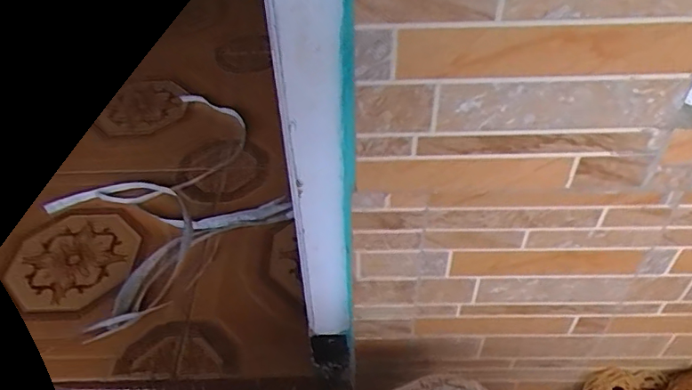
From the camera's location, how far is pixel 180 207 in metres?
0.878

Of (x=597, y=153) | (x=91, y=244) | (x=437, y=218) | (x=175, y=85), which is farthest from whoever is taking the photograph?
(x=175, y=85)

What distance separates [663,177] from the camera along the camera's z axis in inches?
16.61

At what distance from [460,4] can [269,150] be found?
0.681m

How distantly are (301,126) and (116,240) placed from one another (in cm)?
54.7

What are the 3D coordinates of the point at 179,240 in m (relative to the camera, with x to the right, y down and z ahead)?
(-0.252, 0.069, 0.823)

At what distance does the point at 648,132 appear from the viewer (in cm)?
39.2

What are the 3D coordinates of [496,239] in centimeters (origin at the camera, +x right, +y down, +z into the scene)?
(13.1, 3.9, 47.2)

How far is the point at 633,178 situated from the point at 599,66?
4.50 inches

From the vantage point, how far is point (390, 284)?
515 millimetres

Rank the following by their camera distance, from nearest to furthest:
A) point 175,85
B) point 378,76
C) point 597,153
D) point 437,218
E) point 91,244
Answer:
point 378,76 < point 597,153 < point 437,218 < point 91,244 < point 175,85

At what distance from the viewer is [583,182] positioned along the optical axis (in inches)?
16.75

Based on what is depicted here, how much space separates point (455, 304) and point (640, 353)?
0.242 metres

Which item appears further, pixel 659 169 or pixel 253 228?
pixel 253 228

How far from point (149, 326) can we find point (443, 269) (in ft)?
1.435

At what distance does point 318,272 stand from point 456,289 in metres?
0.134

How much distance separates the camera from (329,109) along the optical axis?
1.302 feet

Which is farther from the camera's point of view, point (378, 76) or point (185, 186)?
point (185, 186)

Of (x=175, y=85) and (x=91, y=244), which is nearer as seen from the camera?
(x=91, y=244)

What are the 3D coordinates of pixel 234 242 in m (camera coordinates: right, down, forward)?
(-0.170, 0.072, 0.827)

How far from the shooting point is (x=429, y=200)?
0.438 m

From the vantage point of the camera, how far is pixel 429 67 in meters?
0.350

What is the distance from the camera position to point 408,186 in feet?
1.398
